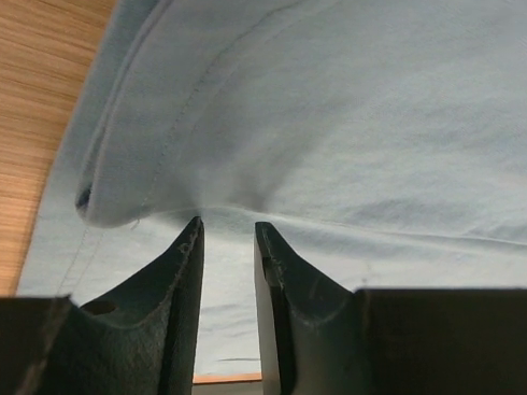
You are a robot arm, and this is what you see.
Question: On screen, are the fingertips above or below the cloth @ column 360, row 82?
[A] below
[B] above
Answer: [A] below

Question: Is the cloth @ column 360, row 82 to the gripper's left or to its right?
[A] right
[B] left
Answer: [A] right

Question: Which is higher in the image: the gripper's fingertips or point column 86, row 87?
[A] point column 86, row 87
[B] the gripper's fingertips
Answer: [A] point column 86, row 87

